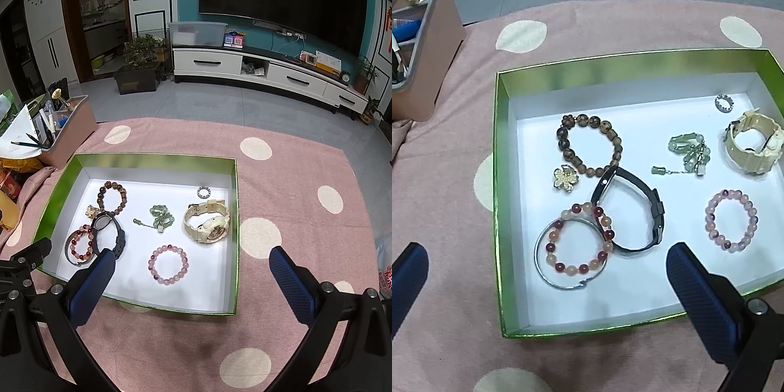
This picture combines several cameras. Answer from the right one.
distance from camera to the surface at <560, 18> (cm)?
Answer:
34 cm
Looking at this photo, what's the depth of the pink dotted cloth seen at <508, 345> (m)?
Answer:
0.21 m
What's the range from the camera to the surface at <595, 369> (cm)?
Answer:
21 cm
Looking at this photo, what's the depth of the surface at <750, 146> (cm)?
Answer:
27 cm
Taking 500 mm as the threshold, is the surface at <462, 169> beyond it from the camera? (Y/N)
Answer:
N
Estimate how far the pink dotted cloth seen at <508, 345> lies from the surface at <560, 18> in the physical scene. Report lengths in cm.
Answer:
39 cm
